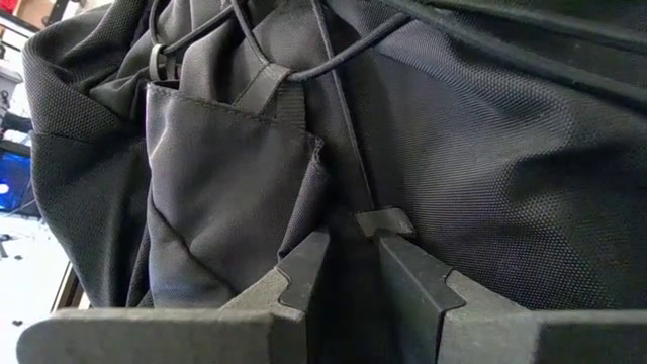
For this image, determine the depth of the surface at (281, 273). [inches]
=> 2.8 inches
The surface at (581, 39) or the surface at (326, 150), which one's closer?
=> the surface at (581, 39)
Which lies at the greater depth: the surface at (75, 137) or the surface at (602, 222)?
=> the surface at (75, 137)
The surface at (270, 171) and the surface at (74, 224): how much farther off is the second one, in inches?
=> 1.5 inches
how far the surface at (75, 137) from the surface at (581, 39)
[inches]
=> 7.8 inches
